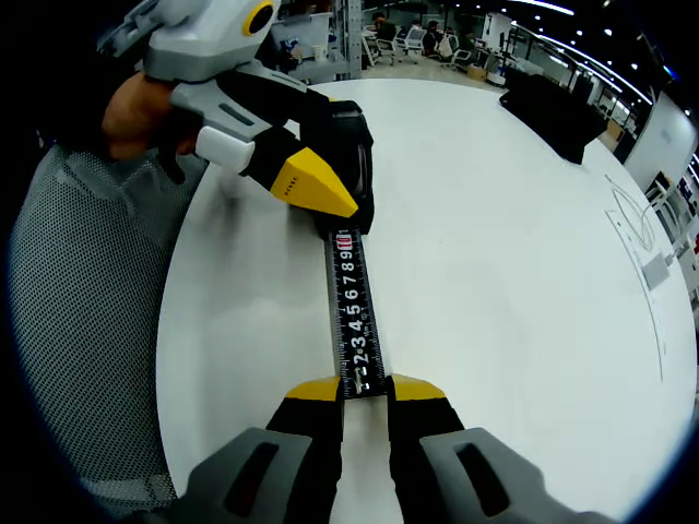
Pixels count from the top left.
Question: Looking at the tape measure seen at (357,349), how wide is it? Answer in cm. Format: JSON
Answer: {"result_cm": 2.4}

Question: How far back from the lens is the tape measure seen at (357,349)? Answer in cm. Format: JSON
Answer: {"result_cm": 12.1}

